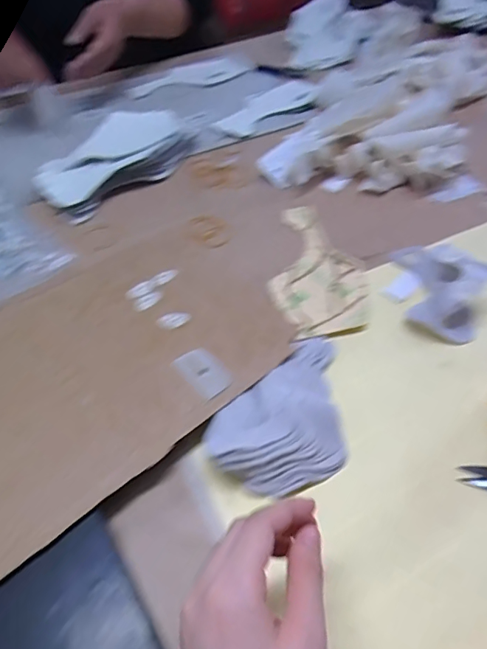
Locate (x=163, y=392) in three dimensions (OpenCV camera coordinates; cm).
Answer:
(-6.7, 5.7, 39.0)

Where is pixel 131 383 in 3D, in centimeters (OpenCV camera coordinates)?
(-9.5, 5.0, 39.7)

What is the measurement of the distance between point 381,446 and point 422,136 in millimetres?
394

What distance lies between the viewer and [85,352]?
0.424 m

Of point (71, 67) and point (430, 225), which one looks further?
point (71, 67)

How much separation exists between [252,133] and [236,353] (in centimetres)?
41.4

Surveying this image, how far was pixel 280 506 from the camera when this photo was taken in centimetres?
25.3

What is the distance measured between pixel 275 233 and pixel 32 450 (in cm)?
34.5

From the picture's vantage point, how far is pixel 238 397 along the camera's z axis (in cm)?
38.7

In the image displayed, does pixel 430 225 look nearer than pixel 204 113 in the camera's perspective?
Yes

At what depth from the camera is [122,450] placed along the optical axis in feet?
1.176

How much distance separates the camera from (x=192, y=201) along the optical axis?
1.932 feet

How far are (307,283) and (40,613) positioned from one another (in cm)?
35.4

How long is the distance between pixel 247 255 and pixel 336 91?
0.395m

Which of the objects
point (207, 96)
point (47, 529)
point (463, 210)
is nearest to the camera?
point (47, 529)

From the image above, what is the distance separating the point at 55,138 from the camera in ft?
2.325

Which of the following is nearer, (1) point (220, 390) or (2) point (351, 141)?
(1) point (220, 390)

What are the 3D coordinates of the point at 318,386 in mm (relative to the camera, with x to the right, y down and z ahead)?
(64, 53, 399)

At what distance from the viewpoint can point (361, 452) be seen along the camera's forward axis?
374 millimetres

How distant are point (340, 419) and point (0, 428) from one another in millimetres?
274

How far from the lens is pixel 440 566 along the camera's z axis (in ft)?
1.053

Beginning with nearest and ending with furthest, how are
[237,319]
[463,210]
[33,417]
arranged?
[33,417], [237,319], [463,210]

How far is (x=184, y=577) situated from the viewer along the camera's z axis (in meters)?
0.324
